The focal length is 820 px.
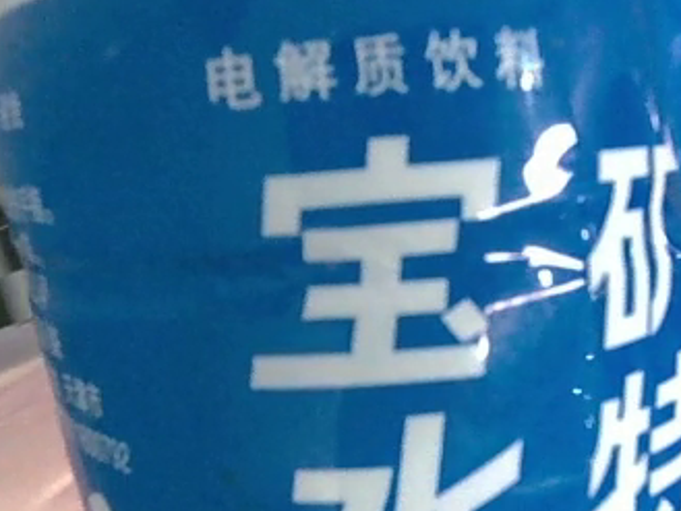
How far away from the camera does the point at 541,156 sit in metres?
0.05

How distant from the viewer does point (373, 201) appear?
51mm

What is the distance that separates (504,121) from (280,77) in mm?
14

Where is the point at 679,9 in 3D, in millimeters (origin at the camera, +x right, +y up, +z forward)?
(25, 18, 60)

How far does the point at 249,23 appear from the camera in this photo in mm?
52

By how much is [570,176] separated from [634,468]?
0.069 ft

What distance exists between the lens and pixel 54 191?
2.33 inches

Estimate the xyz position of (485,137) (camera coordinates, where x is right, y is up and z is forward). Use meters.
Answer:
(0.009, 0.007, 0.051)

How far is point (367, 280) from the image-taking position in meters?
0.05

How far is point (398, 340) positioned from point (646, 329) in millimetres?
19

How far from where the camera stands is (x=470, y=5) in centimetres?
5.1

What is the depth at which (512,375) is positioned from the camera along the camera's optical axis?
0.169 ft

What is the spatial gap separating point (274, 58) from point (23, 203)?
2.3 cm

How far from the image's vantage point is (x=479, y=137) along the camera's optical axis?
51mm

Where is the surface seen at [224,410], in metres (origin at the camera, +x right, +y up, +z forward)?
(-0.008, -0.010, 0.053)

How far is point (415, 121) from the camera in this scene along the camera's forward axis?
0.05 meters
